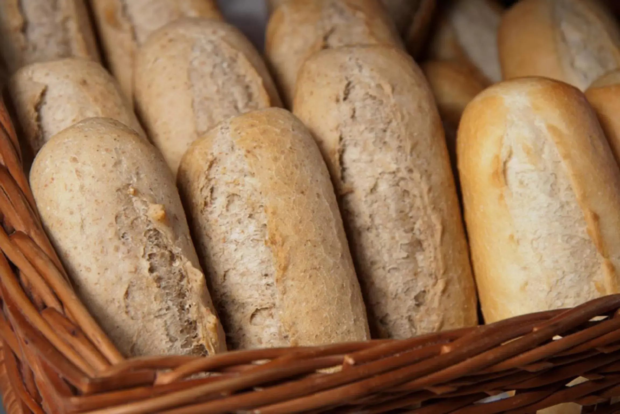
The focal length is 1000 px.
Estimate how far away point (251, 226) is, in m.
0.485
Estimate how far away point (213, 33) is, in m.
0.578
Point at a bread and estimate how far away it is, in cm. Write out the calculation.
Position in the image: (390, 187)
Endpoints: (348, 48), (434, 329)
Apparent span = sqrt((434 - 348)**2 + (329 - 48)**2) = 294 px
Real span ~ 15.5 cm
Distance = focal length * real span / apparent span = 1000 * 15.5 / 294 = 52.7 cm
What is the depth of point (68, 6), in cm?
59.9
